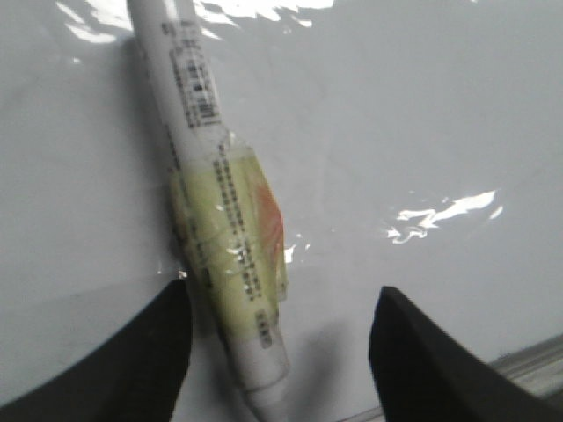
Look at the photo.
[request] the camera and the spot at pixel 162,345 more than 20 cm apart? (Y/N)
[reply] N.
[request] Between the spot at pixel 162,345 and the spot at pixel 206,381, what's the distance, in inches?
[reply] ~2.1 in.
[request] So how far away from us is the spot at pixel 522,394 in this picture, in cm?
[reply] ~7.1 cm.
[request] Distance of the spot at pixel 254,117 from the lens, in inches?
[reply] ~5.5 in.
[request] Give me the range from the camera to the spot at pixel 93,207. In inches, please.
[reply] ~4.8 in.
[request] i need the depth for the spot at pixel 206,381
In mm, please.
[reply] ~134 mm.
